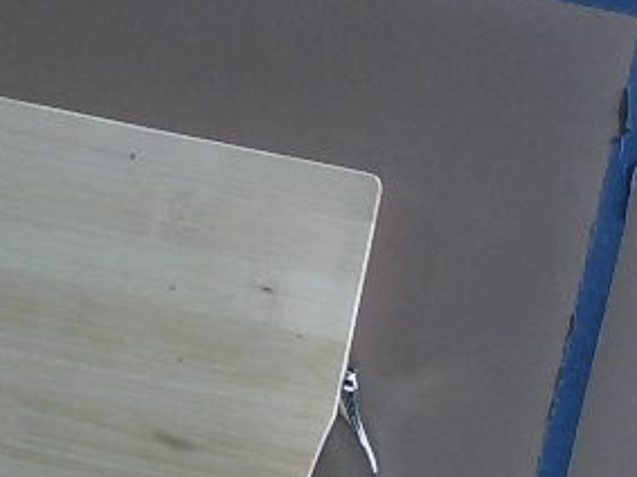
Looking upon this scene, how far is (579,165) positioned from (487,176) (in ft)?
0.103

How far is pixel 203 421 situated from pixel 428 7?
15.8cm

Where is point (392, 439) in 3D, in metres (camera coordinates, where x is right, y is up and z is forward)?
(0.026, -0.069, 0.355)

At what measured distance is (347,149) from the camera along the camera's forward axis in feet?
1.163

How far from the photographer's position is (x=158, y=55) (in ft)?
1.172

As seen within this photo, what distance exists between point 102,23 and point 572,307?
18.6cm

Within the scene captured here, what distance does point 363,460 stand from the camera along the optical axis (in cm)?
35.5

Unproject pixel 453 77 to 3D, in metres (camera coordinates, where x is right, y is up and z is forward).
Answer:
(0.046, 0.054, 0.353)

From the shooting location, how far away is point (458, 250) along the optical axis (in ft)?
1.159

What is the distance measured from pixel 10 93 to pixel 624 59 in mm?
208

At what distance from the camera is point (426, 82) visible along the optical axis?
0.354 meters

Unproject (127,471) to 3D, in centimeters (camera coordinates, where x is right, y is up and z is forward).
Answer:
(-6.3, -7.7, 34.3)

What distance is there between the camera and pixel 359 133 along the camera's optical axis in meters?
0.354

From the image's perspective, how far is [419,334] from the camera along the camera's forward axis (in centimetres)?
35.4

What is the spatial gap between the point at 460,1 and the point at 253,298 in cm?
12.2

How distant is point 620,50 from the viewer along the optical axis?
0.351 metres

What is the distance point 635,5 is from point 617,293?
97 millimetres

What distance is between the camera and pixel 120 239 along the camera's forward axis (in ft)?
1.130
